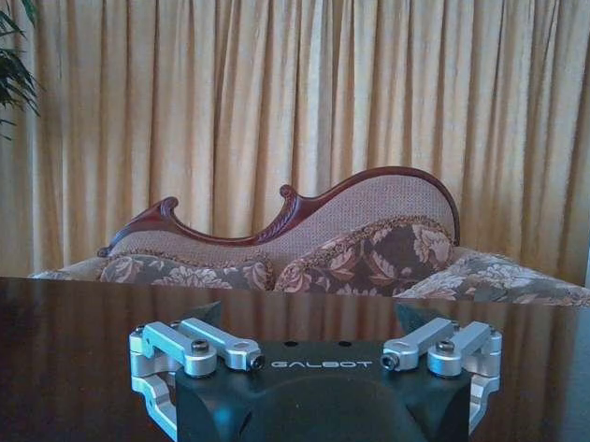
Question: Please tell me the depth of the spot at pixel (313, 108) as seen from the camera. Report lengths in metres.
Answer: Around 2.18 m

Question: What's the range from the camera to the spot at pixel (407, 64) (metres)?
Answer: Around 2.21 m

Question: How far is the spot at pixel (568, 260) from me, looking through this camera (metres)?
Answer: Around 2.28 m

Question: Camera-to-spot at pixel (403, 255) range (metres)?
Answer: Around 1.43 m

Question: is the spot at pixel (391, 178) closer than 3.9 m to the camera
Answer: Yep

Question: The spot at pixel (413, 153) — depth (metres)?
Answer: Around 2.25 m

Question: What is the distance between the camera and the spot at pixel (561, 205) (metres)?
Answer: Around 2.25 m

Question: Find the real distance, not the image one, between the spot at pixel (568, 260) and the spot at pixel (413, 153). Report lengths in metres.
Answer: Around 1.18 m

